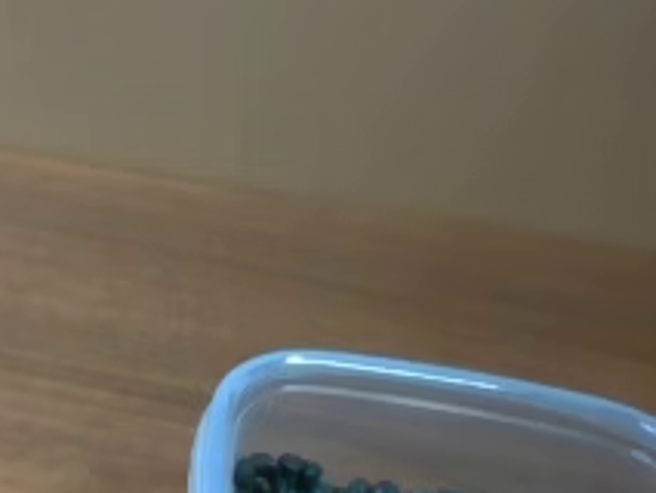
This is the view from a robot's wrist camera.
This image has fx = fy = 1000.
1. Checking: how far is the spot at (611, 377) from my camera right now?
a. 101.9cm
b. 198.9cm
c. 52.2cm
c.
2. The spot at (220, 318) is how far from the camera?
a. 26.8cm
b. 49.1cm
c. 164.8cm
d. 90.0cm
b.
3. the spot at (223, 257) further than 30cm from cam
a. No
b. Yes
b.
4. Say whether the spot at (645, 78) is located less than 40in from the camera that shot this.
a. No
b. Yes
b.
